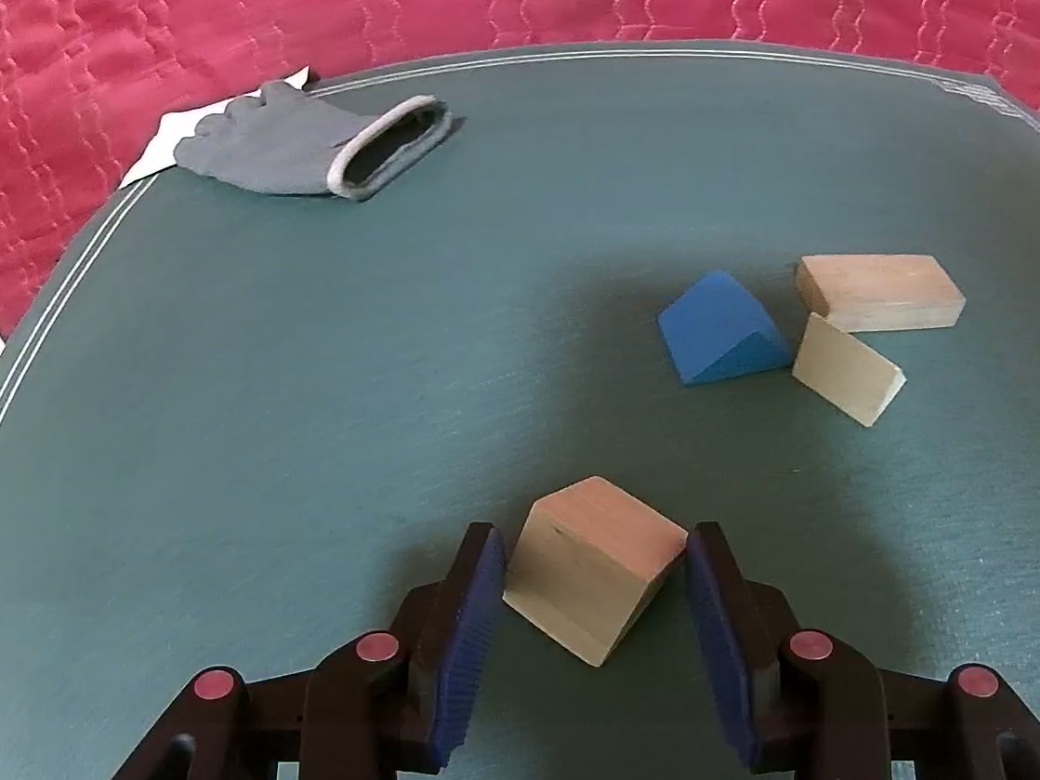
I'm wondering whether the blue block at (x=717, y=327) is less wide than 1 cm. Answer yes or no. No.
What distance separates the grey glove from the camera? 26.0 cm.
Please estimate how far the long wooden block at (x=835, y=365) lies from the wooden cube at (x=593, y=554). 9.2 cm.
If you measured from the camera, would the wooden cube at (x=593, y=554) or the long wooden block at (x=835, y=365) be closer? The wooden cube.
